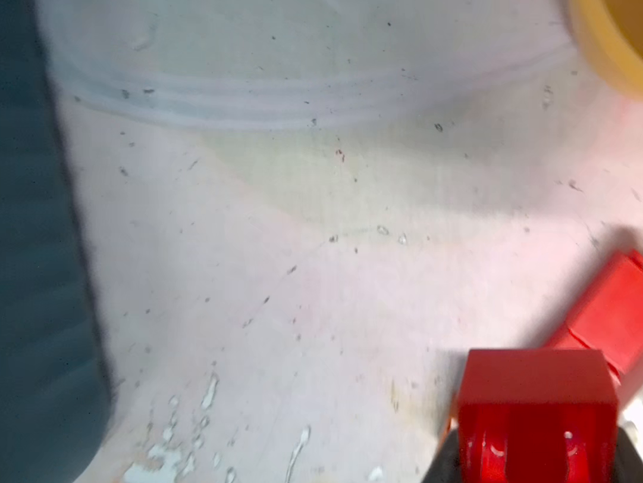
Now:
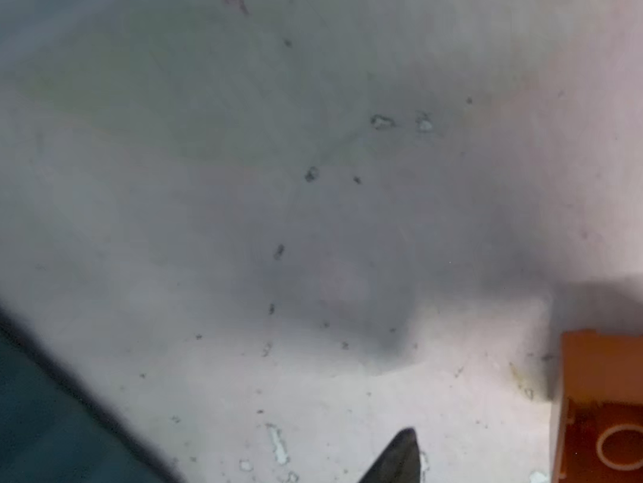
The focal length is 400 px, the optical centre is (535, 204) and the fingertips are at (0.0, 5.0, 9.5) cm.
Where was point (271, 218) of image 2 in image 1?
[298, 251]
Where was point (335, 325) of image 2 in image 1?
[299, 323]
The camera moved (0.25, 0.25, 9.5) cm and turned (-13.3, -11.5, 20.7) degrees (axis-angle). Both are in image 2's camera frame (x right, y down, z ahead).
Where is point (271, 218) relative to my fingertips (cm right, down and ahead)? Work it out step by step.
Same point in image 1: (298, 251)
Lens distortion: small
Without the rotation = (298, 251) rotated by (13.3, 11.5, -20.7) degrees = (410, 218)
Parallax in x = 410 - 271 = 139 px
Pixels from centre = 410 - 535 = -125 px
Depth = (focal length × move right - pixels from centre × move ahead) / parallax = (400 × 0.25 - (-125) × 9.5) / 139 = (100 - (-1187.5)) / 139 = 1287.5 / 139 = 9.3 cm
Right of the camera = (x - centre x) × depth / focal length = (271 - 535) × 9.3 / 400 = -6.1 cm
Down from the camera = (y - centre y) × depth / focal length = (218 - 204) × 9.3 / 400 = 0.3 cm
From the fingertips = (right, down, depth) - fingertips = (-6.1, 0.3, 9.3) - (0.0, 5.0, 9.5) = (-6.1, -4.7, -0.2) cm
Between the fingers? no
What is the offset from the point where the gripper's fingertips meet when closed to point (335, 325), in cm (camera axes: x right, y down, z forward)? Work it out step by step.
Same point in image 1: (299, 323)
Lens distortion: small
Without the rotation = (299, 323) rotated by (13.3, 11.5, -20.7) degrees = (438, 275)
Parallax in x = 438 - 335 = 103 px
Pixels from centre = 438 - 535 = -97 px
Depth = (focal length × move right - pixels from centre × move ahead) / parallax = (400 × 0.25 - (-97) × 9.5) / 103 = (100 - (-921.5)) / 103 = 1021.5 / 103 = 9.9 cm
Right of the camera ≈ -4.9 cm
Down from the camera ≈ 2.8 cm
From the fingertips = (right, down, depth) - fingertips = (-4.9, 2.8, 9.9) - (0.0, 5.0, 9.5) = (-4.9, -2.2, 0.4) cm
Between the fingers? no
